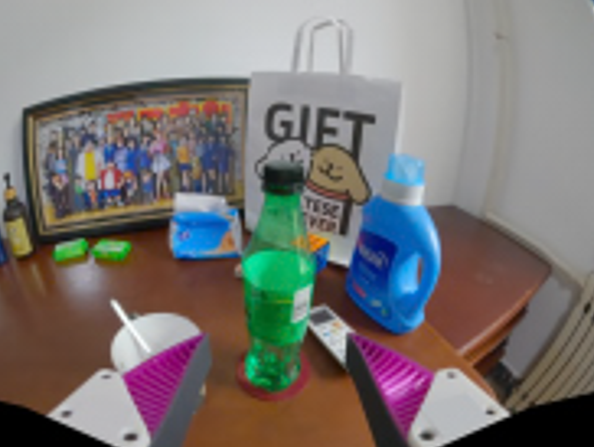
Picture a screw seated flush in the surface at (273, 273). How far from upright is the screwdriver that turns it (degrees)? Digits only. 65
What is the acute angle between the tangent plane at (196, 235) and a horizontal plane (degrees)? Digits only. 65
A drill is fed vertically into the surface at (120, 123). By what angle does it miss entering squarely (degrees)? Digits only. 76
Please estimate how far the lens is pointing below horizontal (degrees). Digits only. 24
